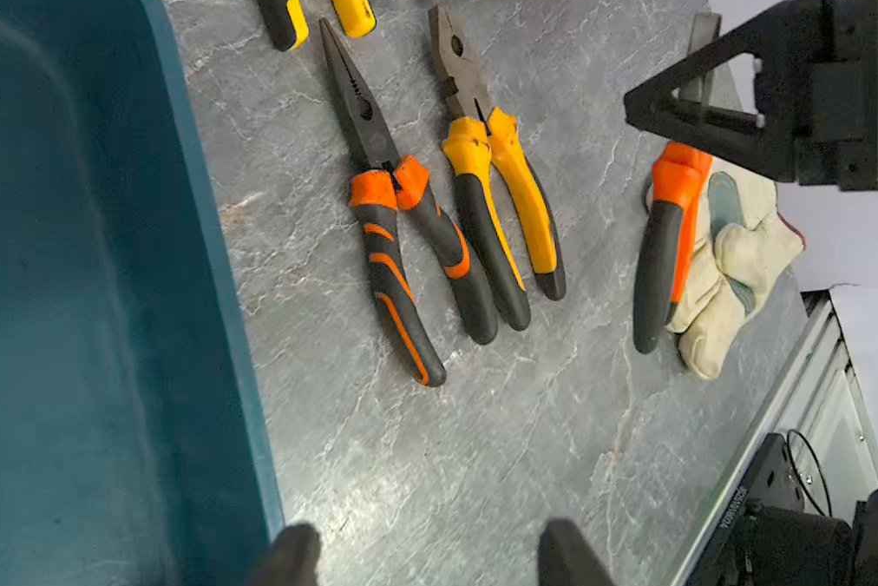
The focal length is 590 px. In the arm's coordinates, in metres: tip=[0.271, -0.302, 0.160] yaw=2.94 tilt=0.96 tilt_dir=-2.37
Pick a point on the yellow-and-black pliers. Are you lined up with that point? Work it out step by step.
Yellow-and-black pliers: at (482, 141)
Where the gripper would land, going straight down: (193, 482)
Offset right in the image: about 0.138 m
Offset up in the image: about 0.143 m
Image right, in the arm's axes = (cos(yaw), sin(yaw)) = (cos(2.94), sin(2.94)) = (-0.980, 0.200)
Image up, in the arm's axes = (-sin(yaw), cos(yaw)) = (-0.200, -0.980)
Move = offset right * image right + offset up * image up = 0.138 * (-0.980, 0.200) + 0.143 * (-0.200, -0.980) = (-0.164, -0.113) m
Target = tip + move = (0.271, -0.302) + (-0.164, -0.113) = (0.107, -0.415) m
Distance to move = sqrt((-0.164)^2 + (-0.113)^2) = 0.199 m
Lined up (within 0.02 m)? 0.199 >= 0.02, so no
